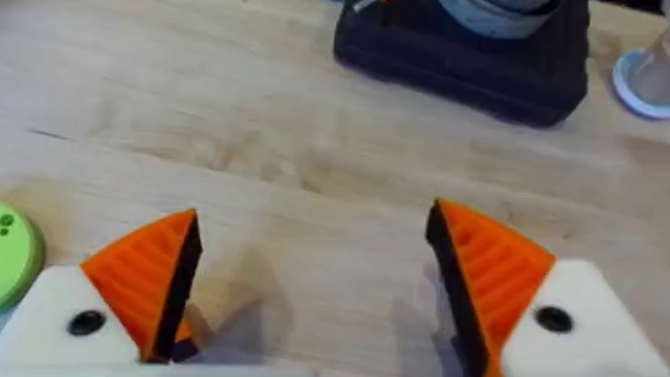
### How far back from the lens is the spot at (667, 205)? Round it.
About 19 inches.

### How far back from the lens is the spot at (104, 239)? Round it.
About 15 inches.

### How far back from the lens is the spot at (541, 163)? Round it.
About 19 inches.

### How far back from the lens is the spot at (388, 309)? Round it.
About 15 inches.

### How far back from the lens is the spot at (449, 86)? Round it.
About 18 inches.

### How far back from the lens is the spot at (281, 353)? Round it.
About 14 inches.

